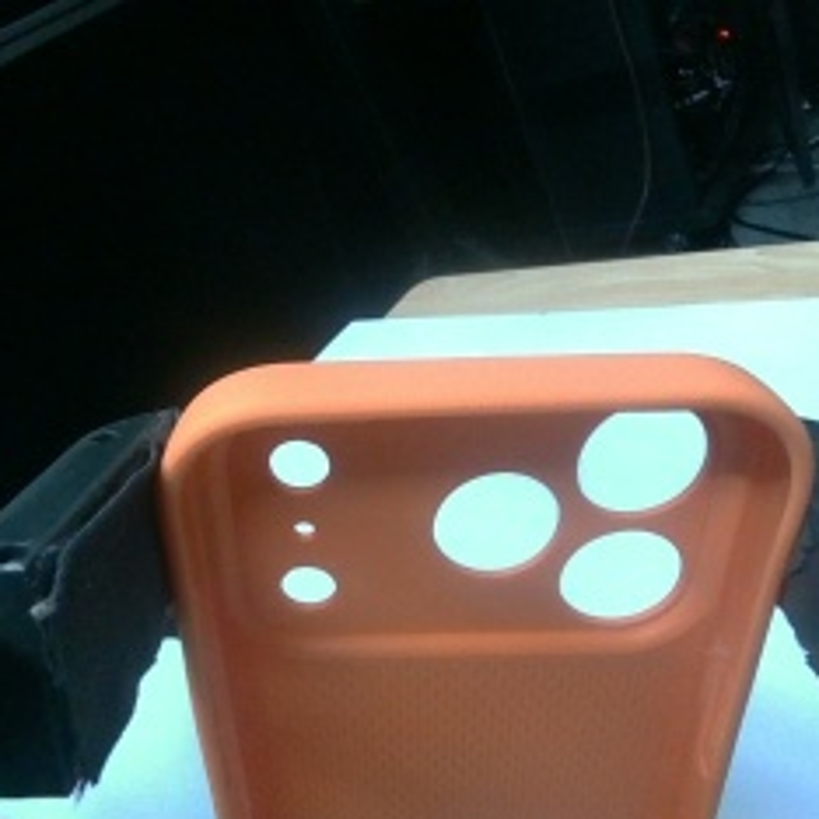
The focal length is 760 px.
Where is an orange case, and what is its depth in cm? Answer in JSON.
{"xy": [428, 708], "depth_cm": 10.1}
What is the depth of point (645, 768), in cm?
10.6
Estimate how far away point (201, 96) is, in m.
1.284
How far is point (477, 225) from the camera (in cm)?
165.9
